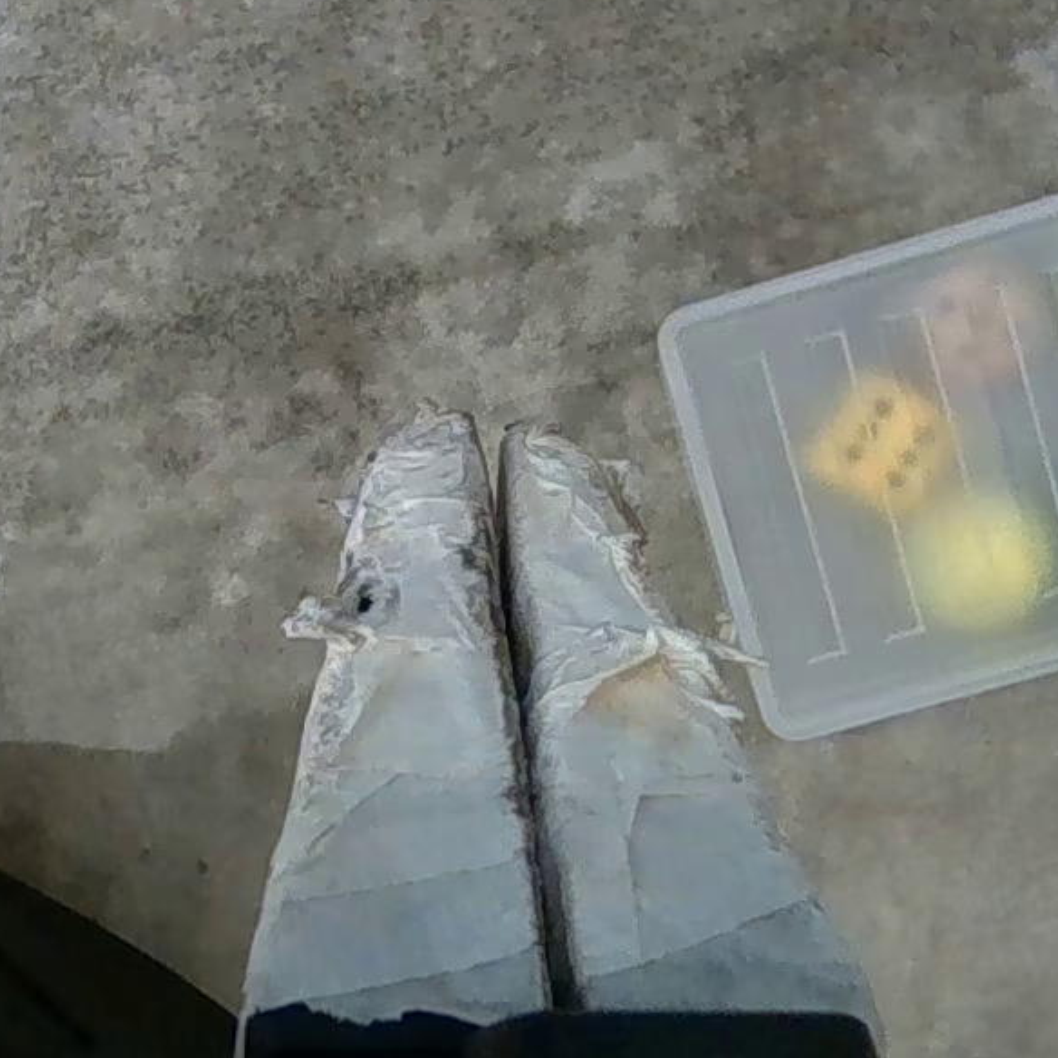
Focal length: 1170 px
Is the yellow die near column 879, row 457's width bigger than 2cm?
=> Yes.
